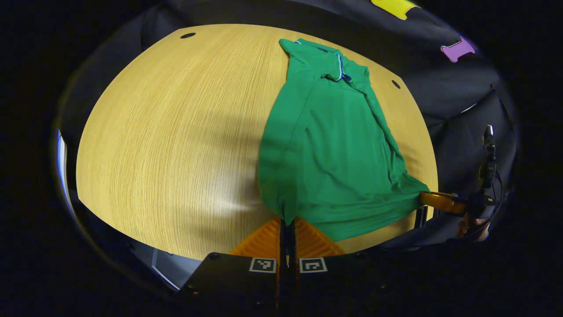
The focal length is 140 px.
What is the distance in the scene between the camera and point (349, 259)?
0.054m

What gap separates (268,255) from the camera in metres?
0.072
